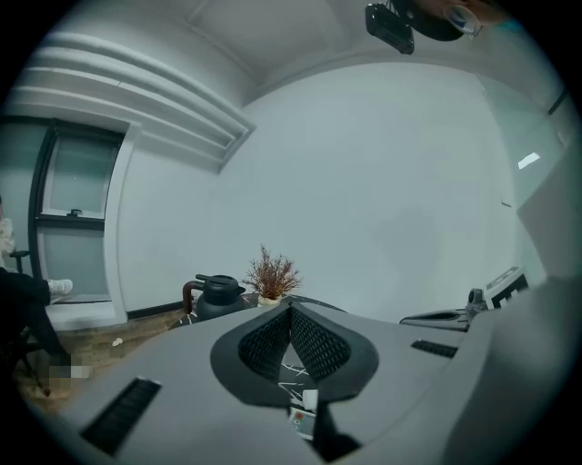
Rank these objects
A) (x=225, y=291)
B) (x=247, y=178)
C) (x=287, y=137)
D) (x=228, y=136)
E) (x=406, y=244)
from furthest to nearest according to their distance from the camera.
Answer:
(x=228, y=136), (x=247, y=178), (x=287, y=137), (x=406, y=244), (x=225, y=291)

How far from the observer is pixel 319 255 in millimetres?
758

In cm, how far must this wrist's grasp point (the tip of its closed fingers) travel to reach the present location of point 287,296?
70.1

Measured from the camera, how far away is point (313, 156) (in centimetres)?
80.2

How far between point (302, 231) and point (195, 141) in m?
1.459

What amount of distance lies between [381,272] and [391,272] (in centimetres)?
4.9

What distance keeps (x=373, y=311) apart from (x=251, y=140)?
5.293ft

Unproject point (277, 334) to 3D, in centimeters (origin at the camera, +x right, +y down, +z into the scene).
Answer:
(-0.9, 7.3, 8.5)

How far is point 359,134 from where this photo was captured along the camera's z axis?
2.128 ft

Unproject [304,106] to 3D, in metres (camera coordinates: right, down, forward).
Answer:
(0.107, -1.002, 0.852)

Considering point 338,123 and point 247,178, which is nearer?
point 338,123

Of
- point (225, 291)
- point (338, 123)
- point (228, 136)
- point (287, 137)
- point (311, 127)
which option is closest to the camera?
point (225, 291)

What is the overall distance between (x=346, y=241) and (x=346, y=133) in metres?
0.645

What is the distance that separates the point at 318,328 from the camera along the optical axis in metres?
0.073

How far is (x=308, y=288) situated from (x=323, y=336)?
0.766m

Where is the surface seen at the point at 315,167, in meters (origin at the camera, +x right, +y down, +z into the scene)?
(0.151, -0.409, 0.795)

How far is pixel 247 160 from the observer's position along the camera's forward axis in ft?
3.737

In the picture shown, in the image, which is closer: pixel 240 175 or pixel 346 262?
pixel 346 262

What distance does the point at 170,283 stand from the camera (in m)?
1.124

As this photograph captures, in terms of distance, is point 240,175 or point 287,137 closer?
point 287,137

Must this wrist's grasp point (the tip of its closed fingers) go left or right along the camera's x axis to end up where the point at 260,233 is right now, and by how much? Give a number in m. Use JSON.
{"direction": "left", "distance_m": 0.230}

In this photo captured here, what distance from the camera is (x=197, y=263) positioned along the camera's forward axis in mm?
1367

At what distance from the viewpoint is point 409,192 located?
0.524 meters

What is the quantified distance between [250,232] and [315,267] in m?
0.579

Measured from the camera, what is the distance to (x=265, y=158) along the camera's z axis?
102.3cm

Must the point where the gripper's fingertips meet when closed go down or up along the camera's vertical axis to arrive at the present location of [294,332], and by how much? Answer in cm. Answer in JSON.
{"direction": "down", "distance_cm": 2.6}

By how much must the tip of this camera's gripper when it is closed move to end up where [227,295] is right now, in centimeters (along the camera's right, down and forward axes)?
(-16.6, 10.4, 20.2)
